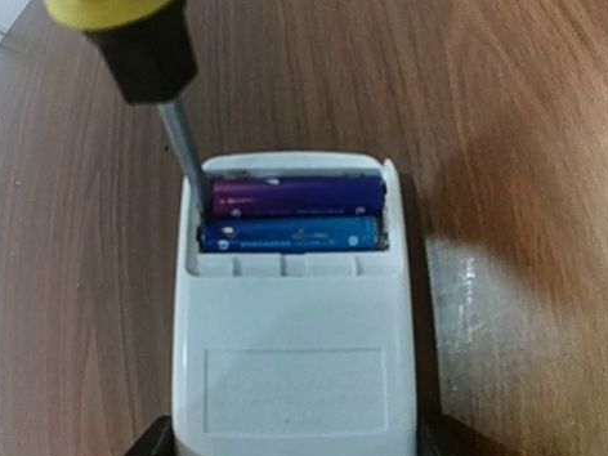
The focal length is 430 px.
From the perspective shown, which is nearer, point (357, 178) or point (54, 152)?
point (357, 178)

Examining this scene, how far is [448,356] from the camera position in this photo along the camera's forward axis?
98 millimetres

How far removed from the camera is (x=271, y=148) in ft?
0.473

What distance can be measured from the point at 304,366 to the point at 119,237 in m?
0.130

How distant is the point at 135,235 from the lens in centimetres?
17.6

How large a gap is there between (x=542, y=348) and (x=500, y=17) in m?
0.092

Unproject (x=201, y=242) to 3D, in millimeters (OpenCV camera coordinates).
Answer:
(-24, 4, 101)

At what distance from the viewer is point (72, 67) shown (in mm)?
278

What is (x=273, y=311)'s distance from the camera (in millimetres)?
91

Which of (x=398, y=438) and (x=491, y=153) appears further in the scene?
(x=491, y=153)

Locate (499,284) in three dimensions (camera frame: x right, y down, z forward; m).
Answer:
(0.046, 0.013, 0.095)

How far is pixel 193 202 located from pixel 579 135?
0.096m

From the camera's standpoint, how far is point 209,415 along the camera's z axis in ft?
0.271

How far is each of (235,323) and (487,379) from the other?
0.196 feet

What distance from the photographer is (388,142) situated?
12.0 centimetres

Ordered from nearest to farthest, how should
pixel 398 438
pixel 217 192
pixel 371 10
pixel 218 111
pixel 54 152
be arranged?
1. pixel 398 438
2. pixel 217 192
3. pixel 371 10
4. pixel 218 111
5. pixel 54 152

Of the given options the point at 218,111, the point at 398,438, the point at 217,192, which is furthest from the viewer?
the point at 218,111

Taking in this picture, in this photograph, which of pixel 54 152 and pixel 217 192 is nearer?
pixel 217 192

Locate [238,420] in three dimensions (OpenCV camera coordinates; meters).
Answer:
(-0.013, 0.040, 0.082)

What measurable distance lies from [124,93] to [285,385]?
6.3 centimetres

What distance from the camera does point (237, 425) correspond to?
3.23 inches

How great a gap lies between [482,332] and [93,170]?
0.203m

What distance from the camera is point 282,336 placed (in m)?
0.089
